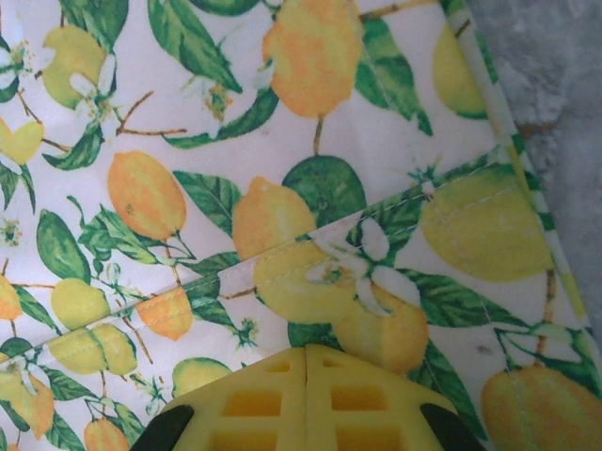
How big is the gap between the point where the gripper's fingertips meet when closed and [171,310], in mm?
40

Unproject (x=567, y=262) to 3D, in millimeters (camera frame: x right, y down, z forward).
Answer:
(50, 7, 68)

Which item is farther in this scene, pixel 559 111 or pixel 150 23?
pixel 150 23

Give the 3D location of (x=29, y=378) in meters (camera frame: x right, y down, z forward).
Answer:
(-0.096, 0.054, 0.128)

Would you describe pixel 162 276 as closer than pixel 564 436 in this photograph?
No

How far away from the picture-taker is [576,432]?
0.074m

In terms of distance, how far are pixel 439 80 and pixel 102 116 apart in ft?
0.265

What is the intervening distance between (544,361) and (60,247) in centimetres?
12.7

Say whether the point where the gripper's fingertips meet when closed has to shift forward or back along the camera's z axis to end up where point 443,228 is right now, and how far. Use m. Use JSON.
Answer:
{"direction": "back", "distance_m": 0.019}

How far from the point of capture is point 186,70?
8.4cm

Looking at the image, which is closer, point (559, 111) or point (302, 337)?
point (559, 111)

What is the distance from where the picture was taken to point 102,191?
0.099 metres

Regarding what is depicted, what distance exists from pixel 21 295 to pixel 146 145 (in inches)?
2.88

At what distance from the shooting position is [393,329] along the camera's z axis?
0.083 meters

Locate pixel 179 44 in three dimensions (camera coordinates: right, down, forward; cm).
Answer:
(-2.8, -4.2, 8.3)

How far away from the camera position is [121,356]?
111 mm

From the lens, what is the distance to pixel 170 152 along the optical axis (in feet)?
0.295

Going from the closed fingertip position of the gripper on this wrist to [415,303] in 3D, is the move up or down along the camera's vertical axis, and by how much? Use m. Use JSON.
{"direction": "up", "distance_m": 0.018}

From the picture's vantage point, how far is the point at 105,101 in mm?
92

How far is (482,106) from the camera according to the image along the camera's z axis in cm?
6.8

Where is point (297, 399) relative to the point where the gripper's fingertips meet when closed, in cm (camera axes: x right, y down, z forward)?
(-0.2, -0.4, -2.8)

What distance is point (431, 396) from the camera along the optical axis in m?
0.066

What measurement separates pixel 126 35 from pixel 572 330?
11.6 cm

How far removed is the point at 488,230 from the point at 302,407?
48 mm

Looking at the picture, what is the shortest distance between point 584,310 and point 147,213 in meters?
0.100
